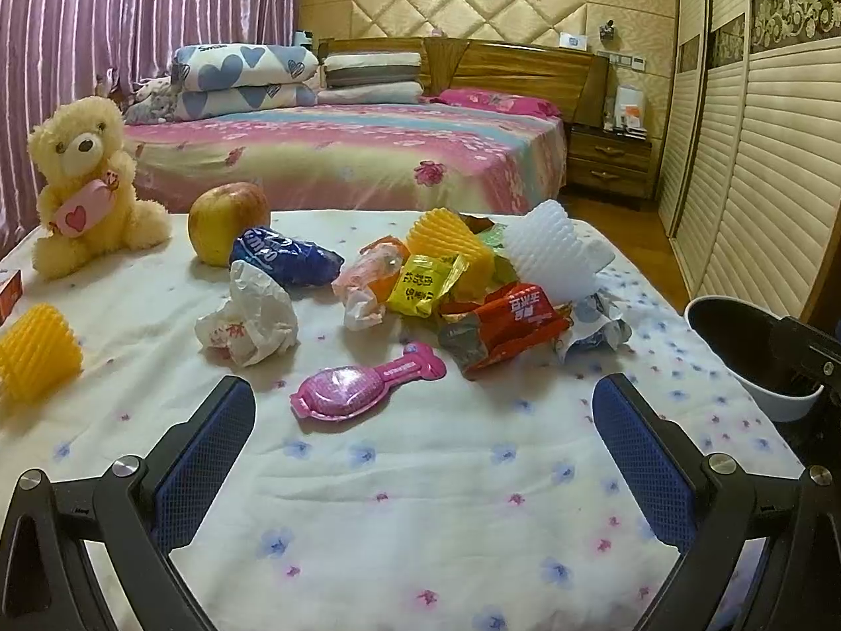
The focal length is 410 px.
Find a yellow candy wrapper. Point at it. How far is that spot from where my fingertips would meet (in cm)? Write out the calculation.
Where the fingertips would meet: pixel (424, 369), depth ≈ 13.1 cm
Yellow candy wrapper: pixel (420, 285), depth ≈ 30.5 cm
Ahead = object depth − fingertip depth = 30.5 − 13.1 = 17.4 cm
Right of the fingertips ≈ -0.4 cm
Down from the fingertips ≈ -1.8 cm
Total distance = √(ahead² + right² + down²) = √(17.4² + (-0.4)² + (-1.8)²) = 17.5 cm
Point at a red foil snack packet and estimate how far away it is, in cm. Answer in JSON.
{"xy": [509, 322], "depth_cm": 25.9}
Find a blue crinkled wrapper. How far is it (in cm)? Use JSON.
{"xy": [288, 259], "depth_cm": 34.2}
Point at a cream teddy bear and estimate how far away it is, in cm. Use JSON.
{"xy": [86, 191], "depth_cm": 33.5}
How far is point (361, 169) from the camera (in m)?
0.85
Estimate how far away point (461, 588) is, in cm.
13.5
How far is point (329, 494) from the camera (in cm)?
17.8
